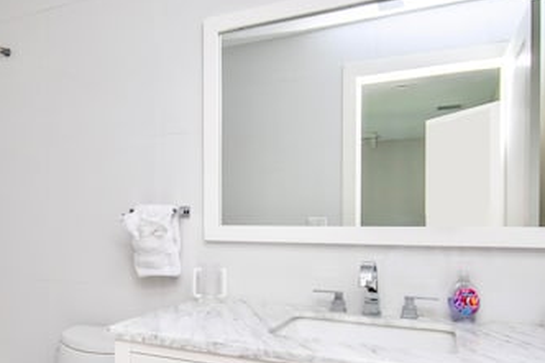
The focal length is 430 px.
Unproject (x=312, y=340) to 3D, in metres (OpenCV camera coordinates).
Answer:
(0.09, 0.38, 1.03)

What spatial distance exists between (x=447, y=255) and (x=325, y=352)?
57 centimetres

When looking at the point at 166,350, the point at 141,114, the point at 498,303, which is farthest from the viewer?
the point at 141,114

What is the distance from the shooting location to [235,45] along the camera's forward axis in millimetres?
1566

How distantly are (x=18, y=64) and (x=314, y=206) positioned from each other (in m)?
1.46

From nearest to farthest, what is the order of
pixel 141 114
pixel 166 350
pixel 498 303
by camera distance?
1. pixel 166 350
2. pixel 498 303
3. pixel 141 114

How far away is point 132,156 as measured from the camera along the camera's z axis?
1.63 meters

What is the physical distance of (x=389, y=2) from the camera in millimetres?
1444

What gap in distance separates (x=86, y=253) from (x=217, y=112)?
0.78 m

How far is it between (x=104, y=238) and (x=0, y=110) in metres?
0.83

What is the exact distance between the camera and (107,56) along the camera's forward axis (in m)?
1.69

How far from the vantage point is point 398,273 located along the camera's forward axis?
1.34 metres

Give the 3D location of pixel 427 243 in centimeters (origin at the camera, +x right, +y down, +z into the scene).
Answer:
(42, 18, 132)

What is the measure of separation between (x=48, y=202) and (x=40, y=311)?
47 cm

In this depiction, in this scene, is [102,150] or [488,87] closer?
[488,87]

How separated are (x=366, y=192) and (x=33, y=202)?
1.36m

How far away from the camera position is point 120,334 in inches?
39.9

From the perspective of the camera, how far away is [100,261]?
163 cm

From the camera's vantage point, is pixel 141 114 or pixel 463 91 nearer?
pixel 463 91

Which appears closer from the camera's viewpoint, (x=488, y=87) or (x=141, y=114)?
(x=488, y=87)

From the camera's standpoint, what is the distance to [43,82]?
1.78m

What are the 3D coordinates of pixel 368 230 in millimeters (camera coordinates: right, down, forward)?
(272, 154, 1366)

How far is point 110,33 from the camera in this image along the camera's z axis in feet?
5.58
